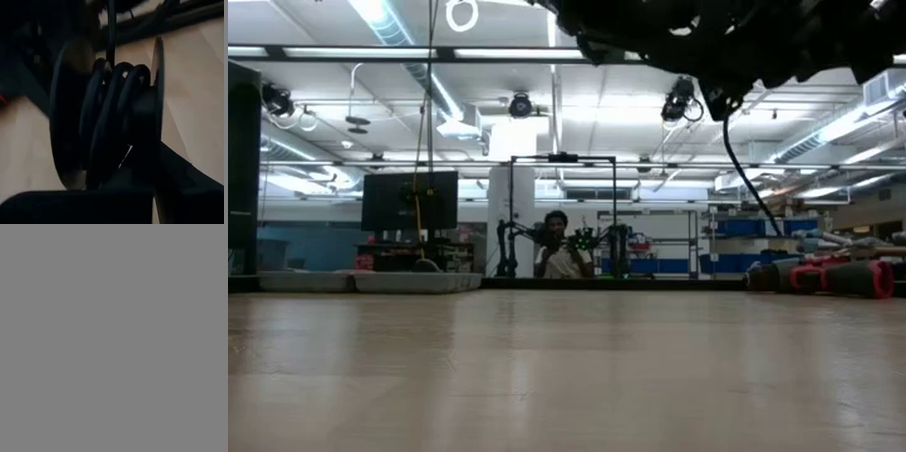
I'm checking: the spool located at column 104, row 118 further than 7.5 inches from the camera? No
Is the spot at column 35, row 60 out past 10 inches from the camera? No
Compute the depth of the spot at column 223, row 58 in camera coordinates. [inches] 14.8 inches
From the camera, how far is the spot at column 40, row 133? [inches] 15.9 inches
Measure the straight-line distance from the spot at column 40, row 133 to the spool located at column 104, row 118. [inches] 13.2 inches
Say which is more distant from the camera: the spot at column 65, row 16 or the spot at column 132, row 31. The spot at column 132, row 31
